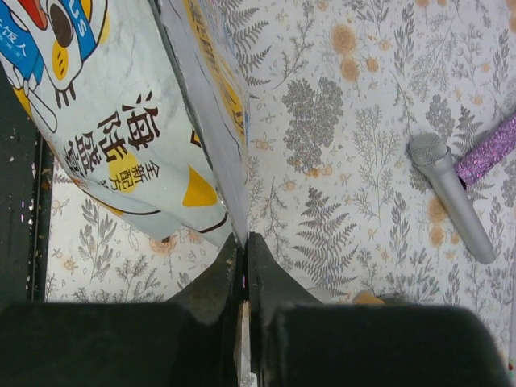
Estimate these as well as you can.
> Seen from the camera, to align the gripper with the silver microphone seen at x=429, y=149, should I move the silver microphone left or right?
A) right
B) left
B
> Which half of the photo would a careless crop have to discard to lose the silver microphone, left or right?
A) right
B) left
A
